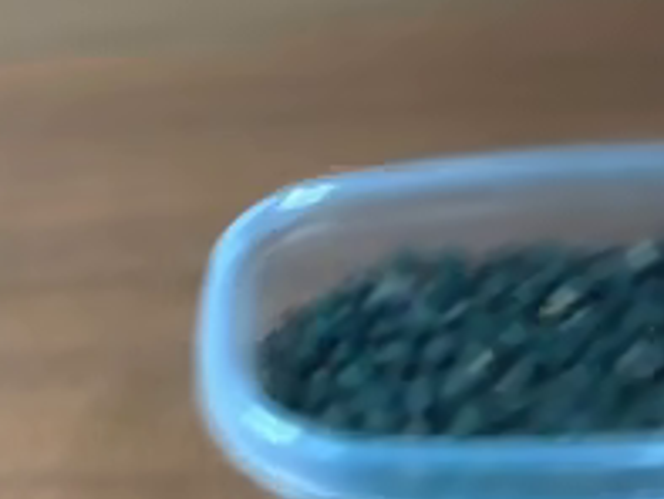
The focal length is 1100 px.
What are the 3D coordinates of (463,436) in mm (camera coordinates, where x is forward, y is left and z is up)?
(272, -29, -44)

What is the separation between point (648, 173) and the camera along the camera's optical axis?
0.325 metres

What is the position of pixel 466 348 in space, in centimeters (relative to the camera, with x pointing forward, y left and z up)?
(29.7, -3.2, -2.5)

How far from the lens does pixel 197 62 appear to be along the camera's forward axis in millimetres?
576

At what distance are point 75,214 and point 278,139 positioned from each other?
100 mm

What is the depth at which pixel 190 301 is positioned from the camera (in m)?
0.402

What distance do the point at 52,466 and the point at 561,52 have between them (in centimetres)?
33.1

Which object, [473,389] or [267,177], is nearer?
[473,389]

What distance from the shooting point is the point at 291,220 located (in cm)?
31.4

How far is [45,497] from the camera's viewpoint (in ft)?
1.060

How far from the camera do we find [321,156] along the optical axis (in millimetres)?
485

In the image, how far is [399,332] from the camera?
0.303 meters

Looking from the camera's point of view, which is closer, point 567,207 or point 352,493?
point 352,493

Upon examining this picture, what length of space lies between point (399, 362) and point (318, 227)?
0.047 m

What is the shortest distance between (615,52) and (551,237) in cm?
24.9

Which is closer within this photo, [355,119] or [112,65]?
[355,119]

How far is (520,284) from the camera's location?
0.319 m

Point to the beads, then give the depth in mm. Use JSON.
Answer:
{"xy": [551, 342], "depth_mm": 302}
